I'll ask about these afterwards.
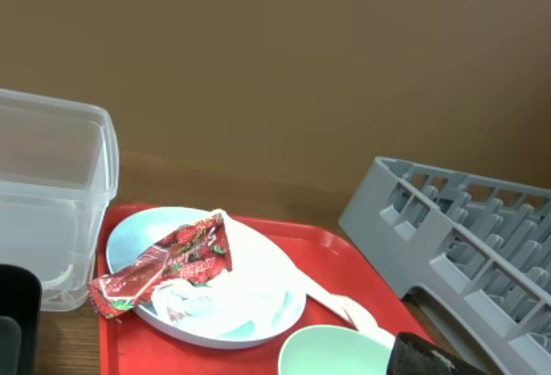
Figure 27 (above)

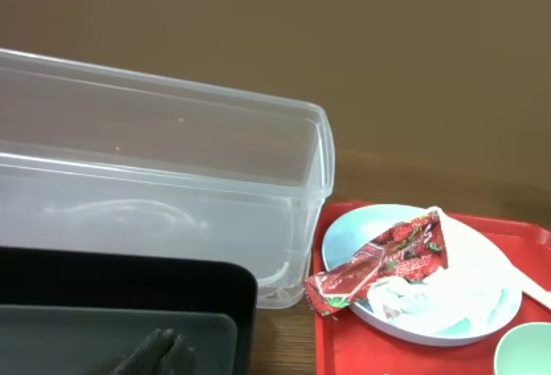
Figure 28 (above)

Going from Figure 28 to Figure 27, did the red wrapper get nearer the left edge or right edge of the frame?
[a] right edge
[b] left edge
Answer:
b
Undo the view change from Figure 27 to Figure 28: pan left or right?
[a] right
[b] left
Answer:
a
